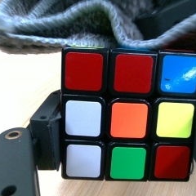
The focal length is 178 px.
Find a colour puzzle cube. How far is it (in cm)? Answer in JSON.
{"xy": [128, 114], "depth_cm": 8.2}
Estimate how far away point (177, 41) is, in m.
0.089
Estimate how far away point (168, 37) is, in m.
0.091
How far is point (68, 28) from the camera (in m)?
0.090
